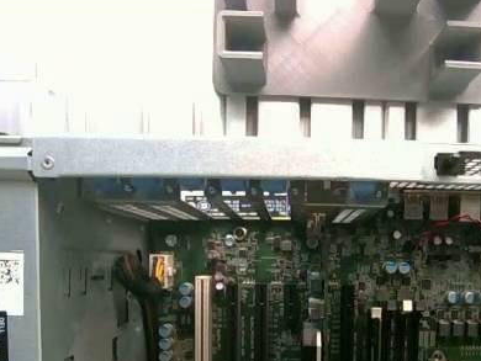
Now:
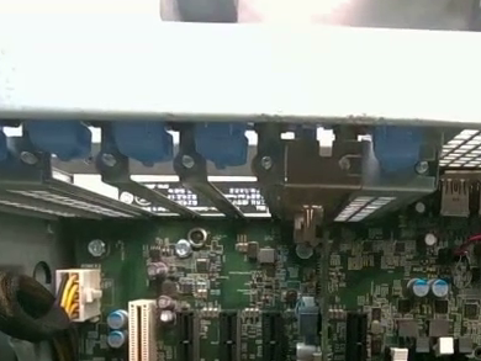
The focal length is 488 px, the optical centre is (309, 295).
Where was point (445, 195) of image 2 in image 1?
[407, 205]
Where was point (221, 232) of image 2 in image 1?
[255, 229]
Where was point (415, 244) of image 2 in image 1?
[387, 238]
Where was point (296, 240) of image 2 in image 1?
[308, 235]
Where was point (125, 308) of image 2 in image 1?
[191, 281]
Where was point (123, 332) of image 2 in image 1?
[190, 297]
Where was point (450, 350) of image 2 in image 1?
[410, 308]
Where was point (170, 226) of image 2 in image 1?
[221, 225]
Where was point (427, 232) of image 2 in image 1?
[395, 230]
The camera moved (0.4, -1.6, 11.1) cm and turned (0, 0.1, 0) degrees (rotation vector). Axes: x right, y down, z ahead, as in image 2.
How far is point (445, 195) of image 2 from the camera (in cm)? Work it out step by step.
Match in image 1: (407, 205)
Lens distortion: small
Corrected for the turn = (407, 205) rotated by (0, -0.1, 0) degrees = (406, 205)
Shift in x = 406 - 445 = -39 px
Pixels from centre = 406 - 309 = 97 px
Depth = (focal length × move right - pixels from centre × move ahead) / shift = (488 × 0.4 - 97 × 11.1) / (-39) = (195.2 - 1076.7) / (-39) = -881.5 / (-39) = 22.6 cm
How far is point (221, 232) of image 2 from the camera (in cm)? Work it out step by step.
Match in image 1: (255, 229)
Lens distortion: small
Corrected for the turn = (255, 229) rotated by (0, -0.1, 0) degrees = (254, 229)
Shift in x = 254 - 221 = 33 px
Pixels from centre = 254 - 309 = -55 px
Depth = (focal length × move right - pixels from centre × move ahead) / shift = (488 × 0.4 - (-55) × 11.1) / 33 = (195.2 - (-610.5)) / 33 = 805.7 / 33 = 24.4 cm
